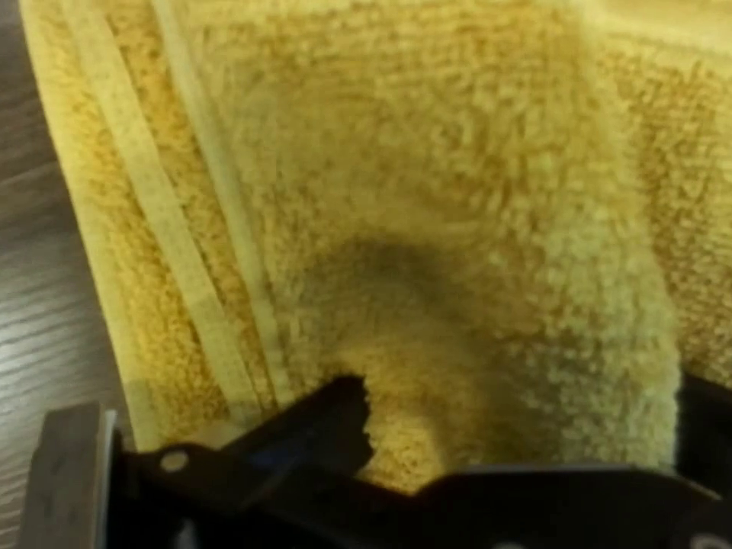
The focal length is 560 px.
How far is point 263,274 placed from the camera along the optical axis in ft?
0.43

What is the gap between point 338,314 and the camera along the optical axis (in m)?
0.13

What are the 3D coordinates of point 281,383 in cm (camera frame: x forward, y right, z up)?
(13.6, -2.0, -2.6)

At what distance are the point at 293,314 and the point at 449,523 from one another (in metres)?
0.07

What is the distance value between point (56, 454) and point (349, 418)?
5.6 cm

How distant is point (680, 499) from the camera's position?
0.263 feet

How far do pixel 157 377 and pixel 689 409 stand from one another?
0.388 ft

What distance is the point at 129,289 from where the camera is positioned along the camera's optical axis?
0.13m

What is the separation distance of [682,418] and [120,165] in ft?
0.44

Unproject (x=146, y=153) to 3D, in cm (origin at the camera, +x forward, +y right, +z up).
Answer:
(12.8, -4.9, 2.7)

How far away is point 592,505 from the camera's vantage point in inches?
3.15

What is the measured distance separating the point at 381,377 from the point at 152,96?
0.08 meters

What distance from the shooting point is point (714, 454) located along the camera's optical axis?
10.6 cm

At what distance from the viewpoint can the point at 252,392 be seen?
13.6 cm

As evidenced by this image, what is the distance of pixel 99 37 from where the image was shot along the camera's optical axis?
0.12 m

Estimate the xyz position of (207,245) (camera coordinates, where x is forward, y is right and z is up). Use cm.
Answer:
(13.1, -3.6, 0.7)

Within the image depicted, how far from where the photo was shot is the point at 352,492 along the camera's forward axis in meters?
0.08
